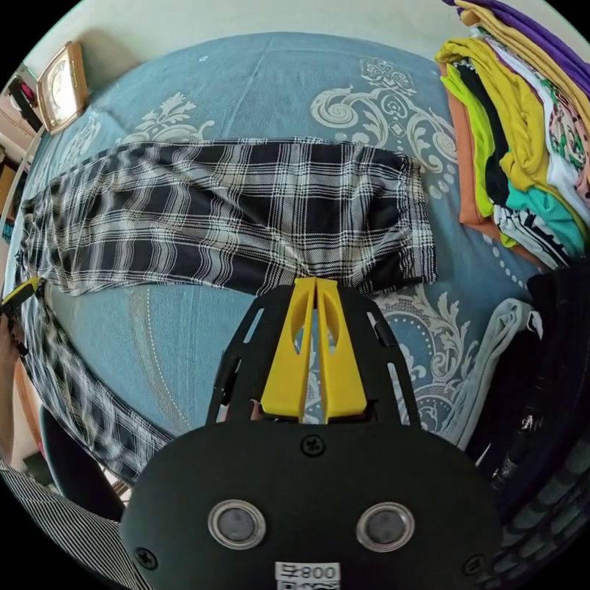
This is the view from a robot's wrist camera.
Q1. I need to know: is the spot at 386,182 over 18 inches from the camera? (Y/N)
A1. N.

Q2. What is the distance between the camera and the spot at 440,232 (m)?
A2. Approximately 0.198 meters.

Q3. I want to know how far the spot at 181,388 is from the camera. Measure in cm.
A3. Approximately 21.3 centimeters.

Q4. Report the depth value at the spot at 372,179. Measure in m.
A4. Approximately 0.204 meters.

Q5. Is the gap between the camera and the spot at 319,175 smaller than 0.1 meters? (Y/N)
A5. N.

